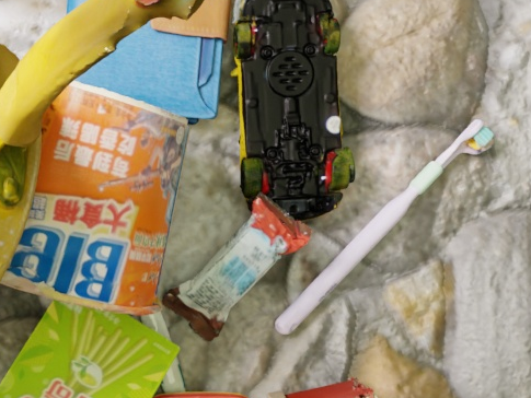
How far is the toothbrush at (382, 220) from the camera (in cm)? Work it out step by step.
Opposite edges: (277, 330), (488, 127)
Real size across the view ≈ 19.2 cm
Apparent size = √((488 - 277)² + (330 - 127)²) = 293 px
Focal length ≈ 1000 px
Distance from the camera = focal length × real size / apparent size = 1000 × 19.2 / 293 = 65.5 cm
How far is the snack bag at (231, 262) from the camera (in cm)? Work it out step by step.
Opposite edges: (287, 214), (186, 321)
Real size across the view ≈ 9.3 cm
Apparent size = √((287 - 186)² + (321 - 214)²) = 147 px
Distance from the camera = focal length × real size / apparent size = 1000 × 9.3 / 147 = 63.3 cm
